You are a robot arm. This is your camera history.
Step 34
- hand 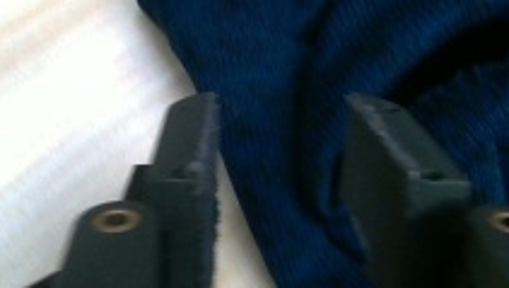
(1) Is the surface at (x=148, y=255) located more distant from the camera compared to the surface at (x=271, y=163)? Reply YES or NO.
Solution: NO
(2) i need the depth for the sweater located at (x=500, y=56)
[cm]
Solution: 14.3 cm
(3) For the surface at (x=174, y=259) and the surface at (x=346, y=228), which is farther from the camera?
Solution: the surface at (x=346, y=228)
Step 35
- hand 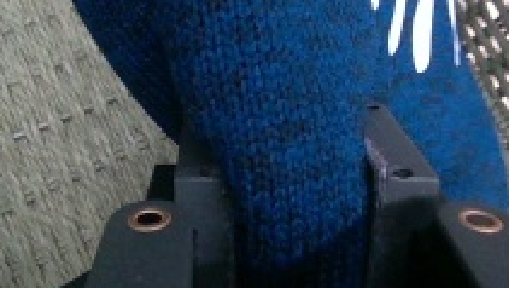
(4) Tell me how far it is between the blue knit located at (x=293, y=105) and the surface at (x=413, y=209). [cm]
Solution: 2.4 cm
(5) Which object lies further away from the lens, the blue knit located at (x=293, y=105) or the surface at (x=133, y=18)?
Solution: the surface at (x=133, y=18)
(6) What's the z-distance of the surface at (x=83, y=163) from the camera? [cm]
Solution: 23.0 cm
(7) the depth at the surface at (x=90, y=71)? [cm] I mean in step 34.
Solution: 15.8 cm
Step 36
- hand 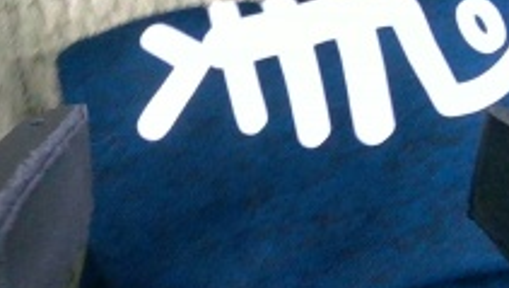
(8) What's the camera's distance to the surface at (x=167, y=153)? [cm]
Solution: 18.4 cm
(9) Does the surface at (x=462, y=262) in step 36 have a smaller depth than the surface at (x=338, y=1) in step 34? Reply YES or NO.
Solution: NO
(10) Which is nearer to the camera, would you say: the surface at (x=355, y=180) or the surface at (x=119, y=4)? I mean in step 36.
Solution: the surface at (x=355, y=180)
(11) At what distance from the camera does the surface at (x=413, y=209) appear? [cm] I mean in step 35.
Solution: 8.0 cm
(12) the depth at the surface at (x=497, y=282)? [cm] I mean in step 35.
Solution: 6.3 cm
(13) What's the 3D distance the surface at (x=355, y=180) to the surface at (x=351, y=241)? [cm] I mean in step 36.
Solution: 2.1 cm
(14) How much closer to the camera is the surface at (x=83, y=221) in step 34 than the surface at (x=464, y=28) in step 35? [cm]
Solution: 18.8 cm
